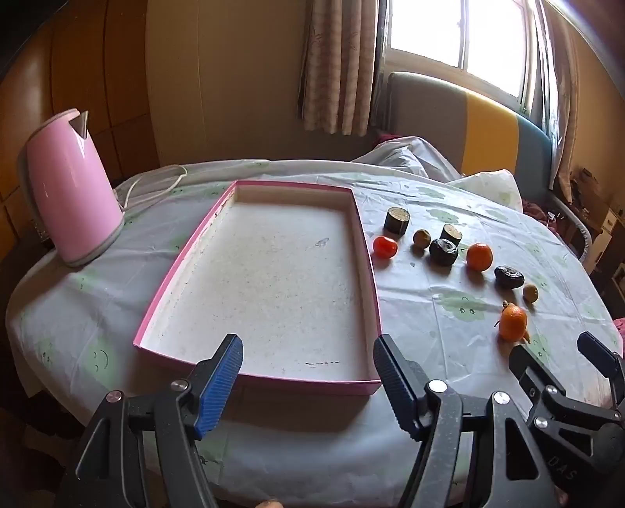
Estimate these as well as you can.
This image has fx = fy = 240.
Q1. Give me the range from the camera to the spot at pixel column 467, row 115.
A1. Maybe 77.3cm.

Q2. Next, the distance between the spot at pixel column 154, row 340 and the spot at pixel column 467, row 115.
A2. About 135.7cm apart.

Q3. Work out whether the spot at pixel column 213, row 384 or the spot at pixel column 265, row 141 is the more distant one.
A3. Probably the spot at pixel column 265, row 141.

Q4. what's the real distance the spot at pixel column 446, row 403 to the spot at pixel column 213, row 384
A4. Estimated: 8.2cm.

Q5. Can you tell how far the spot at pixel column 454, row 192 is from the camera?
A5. That's 47.1cm.

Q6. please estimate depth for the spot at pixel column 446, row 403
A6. Approximately 6.0cm.

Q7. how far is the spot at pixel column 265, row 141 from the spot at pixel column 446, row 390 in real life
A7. Somewhere around 143.1cm.

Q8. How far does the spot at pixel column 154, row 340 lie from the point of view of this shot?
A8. It's 17.2cm away.

